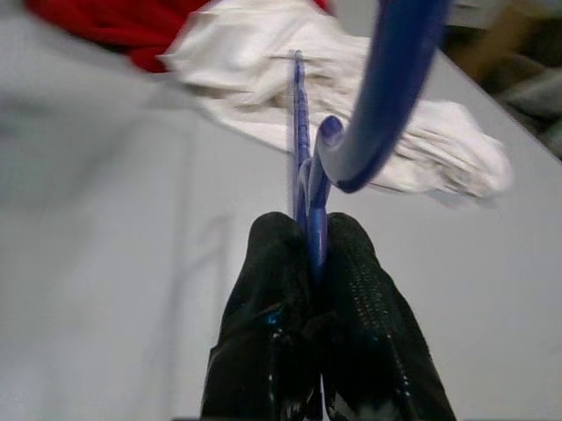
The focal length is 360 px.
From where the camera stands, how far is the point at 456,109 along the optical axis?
0.435 metres

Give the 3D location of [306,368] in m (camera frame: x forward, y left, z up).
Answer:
(0.062, -0.005, -0.029)

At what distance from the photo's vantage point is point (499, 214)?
0.392 metres

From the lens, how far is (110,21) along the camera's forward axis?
1.343ft

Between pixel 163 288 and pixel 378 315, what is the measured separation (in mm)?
210

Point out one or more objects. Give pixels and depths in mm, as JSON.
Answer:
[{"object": "hook", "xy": [386, 97], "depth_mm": 49}]

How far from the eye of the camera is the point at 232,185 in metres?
0.318

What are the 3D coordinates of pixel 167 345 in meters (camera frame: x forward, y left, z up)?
(0.219, 0.071, -0.086)

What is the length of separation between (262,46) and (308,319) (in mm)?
367

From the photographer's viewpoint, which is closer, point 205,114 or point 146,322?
point 146,322

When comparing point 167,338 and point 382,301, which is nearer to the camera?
point 382,301

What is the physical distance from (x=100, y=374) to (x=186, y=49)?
308 millimetres

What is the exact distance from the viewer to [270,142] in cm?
36.5

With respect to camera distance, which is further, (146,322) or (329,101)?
(329,101)

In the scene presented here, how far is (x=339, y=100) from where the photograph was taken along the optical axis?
0.413 m

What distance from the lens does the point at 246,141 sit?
360 millimetres

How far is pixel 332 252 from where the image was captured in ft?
0.249

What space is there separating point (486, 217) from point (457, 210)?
1.45 inches
